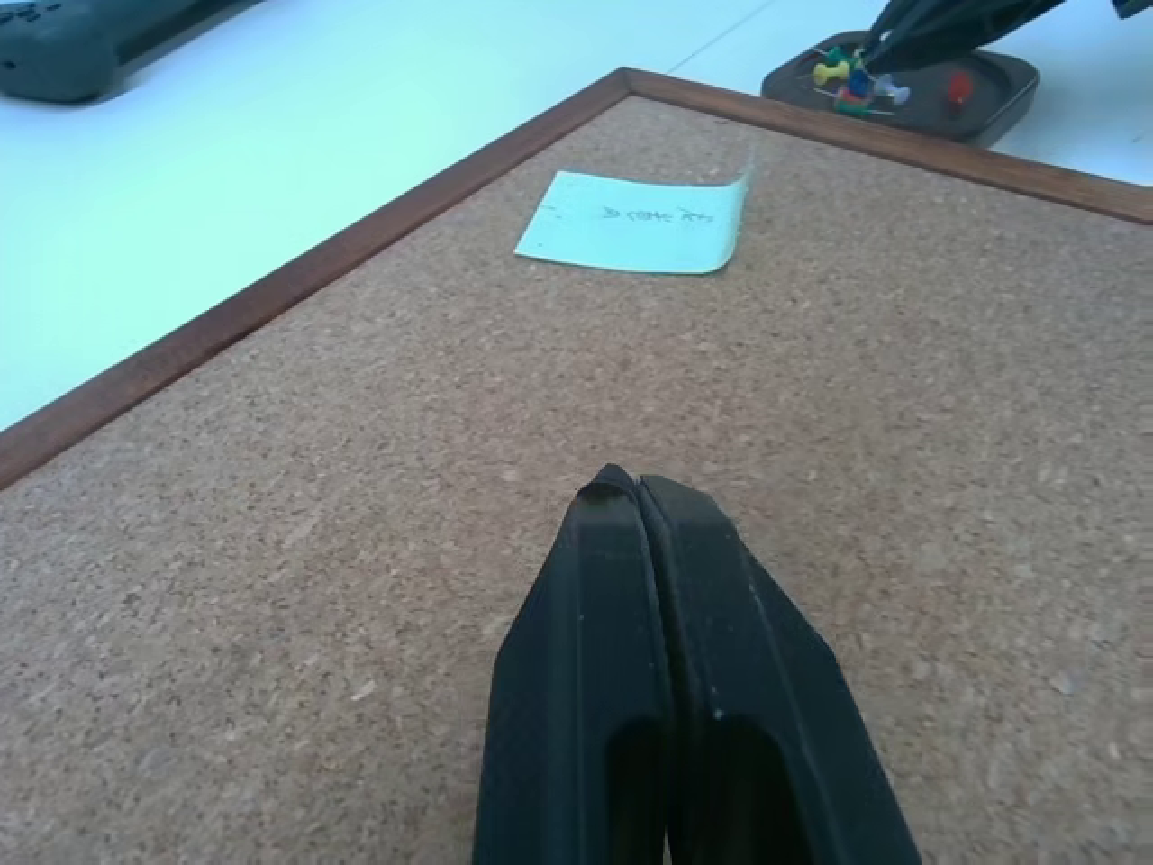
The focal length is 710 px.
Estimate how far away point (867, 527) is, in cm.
14.1
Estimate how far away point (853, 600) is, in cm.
13.1
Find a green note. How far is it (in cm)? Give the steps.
Pixel: (609, 224)
Edge pixels: (530, 222), (739, 222)
Size in pixels = 739 - 530 = 209 px
Physical size ~ 6.5 cm
Depth = focal length * physical size / size in pixels = 710 * 6.5 / 209 = 22.1 cm
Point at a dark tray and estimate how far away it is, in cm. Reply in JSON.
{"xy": [998, 103], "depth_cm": 26.1}
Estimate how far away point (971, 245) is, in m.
0.20
